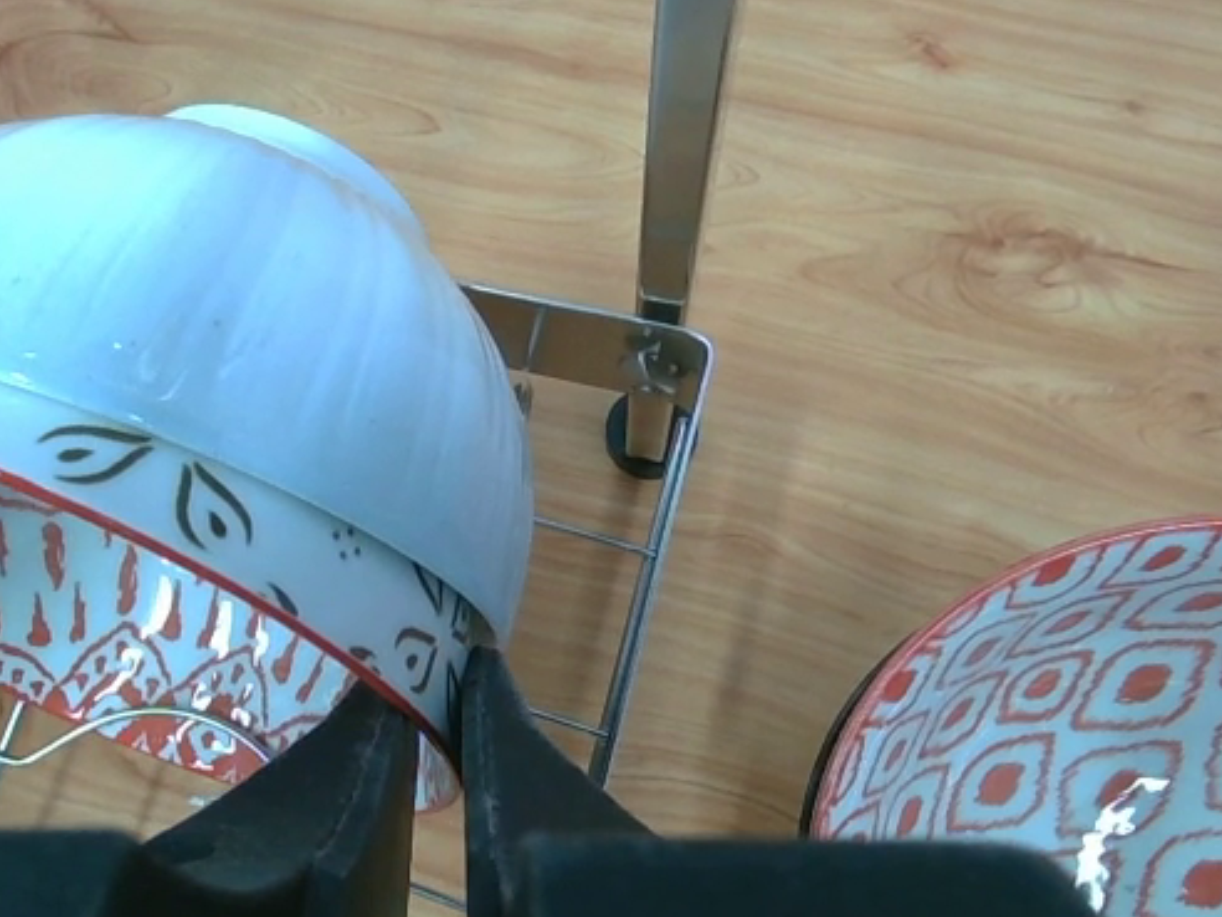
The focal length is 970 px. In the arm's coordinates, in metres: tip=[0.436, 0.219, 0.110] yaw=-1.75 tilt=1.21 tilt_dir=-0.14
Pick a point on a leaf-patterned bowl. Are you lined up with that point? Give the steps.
Leaf-patterned bowl: pixel (100, 570)
Spot straight below the gripper: (440, 672)
Error right in the image ≈ -0.072 m
Error up in the image ≈ 0.028 m
Image right, in the arm's axes = (cos(yaw), sin(yaw)) = (cos(-1.75), sin(-1.75)) = (-0.178, -0.984)
Image up, in the arm's axes = (-sin(yaw), cos(yaw)) = (0.984, -0.178)
Move = error right * image right + error up * image up = -0.072 * (-0.178, -0.984) + 0.028 * (0.984, -0.178) = (0.040, 0.066) m
Goal = tip + move = (0.436, 0.219) + (0.040, 0.066) = (0.476, 0.285) m
Distance to move = sqrt(0.040^2 + 0.066^2) = 0.077 m
Lined up (within 0.02 m)? 0.077 >= 0.02, so no
